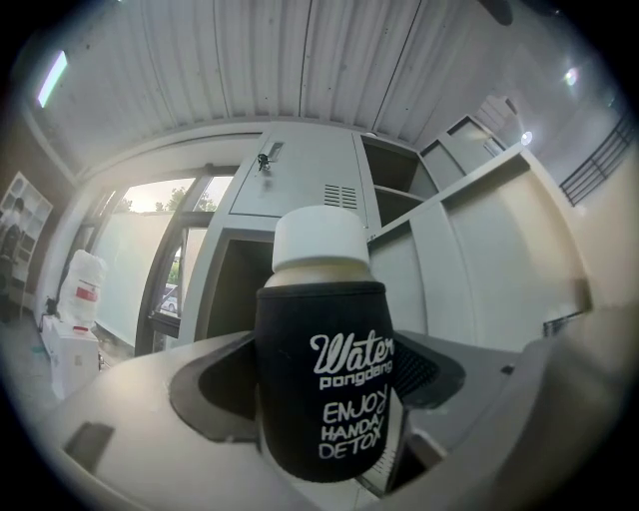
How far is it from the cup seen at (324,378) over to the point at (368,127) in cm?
182.3 cm
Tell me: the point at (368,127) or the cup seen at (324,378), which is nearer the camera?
The cup seen at (324,378)
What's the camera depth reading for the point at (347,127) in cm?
115.7 cm
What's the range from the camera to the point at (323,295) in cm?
8.2 cm
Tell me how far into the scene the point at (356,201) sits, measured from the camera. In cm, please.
29.4 cm
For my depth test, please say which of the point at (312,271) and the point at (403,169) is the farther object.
The point at (403,169)
